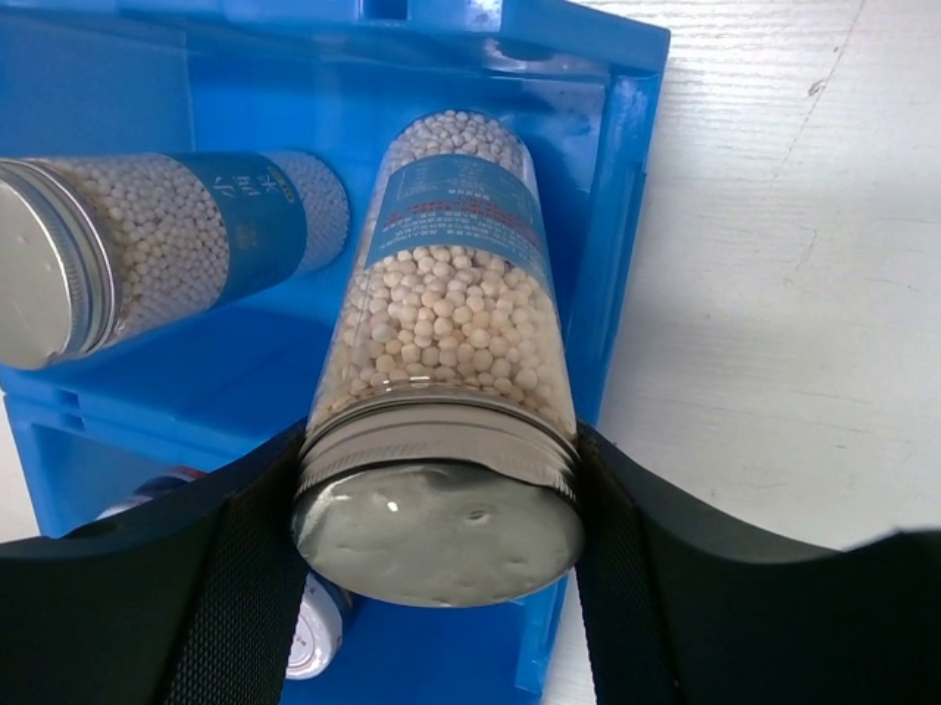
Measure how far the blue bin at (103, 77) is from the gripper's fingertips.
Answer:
216 mm
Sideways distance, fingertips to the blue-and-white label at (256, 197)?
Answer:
Left: 75 mm
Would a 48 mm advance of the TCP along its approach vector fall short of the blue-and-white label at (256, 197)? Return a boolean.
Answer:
True
